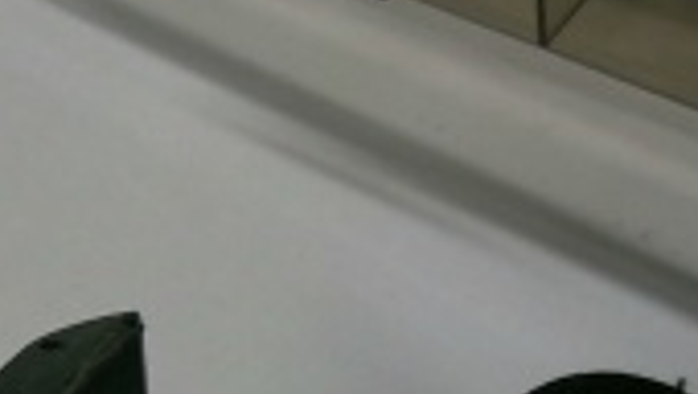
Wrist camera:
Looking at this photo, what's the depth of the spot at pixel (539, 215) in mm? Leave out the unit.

162

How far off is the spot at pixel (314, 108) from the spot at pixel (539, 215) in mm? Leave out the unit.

55

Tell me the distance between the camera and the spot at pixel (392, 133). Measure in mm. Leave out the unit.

182

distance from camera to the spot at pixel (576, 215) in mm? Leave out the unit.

161

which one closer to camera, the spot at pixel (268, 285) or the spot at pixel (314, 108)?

spot at pixel (268, 285)

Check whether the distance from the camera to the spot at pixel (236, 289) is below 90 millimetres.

No

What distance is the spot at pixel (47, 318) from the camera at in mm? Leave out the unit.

168

